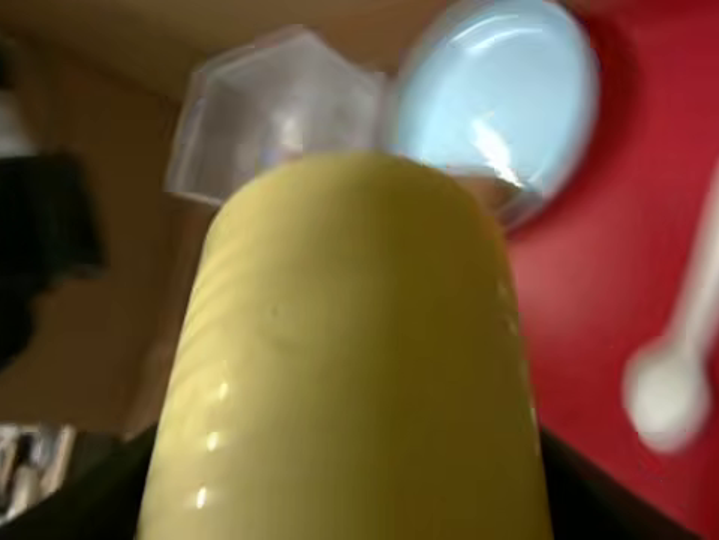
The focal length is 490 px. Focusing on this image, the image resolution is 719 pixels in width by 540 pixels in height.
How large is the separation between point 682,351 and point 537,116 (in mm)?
188

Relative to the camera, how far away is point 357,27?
0.585m

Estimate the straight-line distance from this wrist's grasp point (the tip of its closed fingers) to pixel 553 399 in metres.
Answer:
0.256

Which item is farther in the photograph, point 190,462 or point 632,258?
point 632,258

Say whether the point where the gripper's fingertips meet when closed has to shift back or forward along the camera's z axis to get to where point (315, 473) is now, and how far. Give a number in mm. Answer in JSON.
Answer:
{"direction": "back", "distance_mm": 34}

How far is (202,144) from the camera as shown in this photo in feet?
2.335

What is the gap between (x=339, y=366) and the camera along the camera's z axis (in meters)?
0.067

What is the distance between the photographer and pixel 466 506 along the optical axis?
6.3 centimetres

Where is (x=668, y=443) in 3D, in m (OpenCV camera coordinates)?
(0.163, 0.091, 0.259)

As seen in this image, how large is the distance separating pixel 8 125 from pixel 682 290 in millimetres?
363

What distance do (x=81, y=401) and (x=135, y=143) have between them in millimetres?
508

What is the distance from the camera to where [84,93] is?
2.879 ft

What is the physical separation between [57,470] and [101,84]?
1.696 meters

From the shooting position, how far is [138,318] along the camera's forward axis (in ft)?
3.138

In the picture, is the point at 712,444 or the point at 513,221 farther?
the point at 513,221

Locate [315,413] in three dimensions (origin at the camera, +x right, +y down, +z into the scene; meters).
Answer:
(-0.006, 0.019, 0.065)

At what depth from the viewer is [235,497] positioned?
6.1 cm

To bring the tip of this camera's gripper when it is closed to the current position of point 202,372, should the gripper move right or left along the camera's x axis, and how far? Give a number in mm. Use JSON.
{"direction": "left", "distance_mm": 21}

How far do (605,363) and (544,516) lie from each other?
253mm

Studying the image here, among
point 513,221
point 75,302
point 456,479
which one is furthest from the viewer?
point 75,302

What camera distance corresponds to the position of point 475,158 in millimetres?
396

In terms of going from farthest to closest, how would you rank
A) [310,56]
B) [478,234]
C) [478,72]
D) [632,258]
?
[310,56], [478,72], [632,258], [478,234]

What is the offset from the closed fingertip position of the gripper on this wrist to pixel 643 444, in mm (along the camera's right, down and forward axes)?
(159, 61, 174)

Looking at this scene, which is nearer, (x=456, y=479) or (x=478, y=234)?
(x=456, y=479)

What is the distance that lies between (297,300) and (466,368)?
1.07 inches

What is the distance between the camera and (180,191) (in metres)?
0.690

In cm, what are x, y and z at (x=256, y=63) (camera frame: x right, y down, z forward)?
(-12.5, -25.0, 58.4)
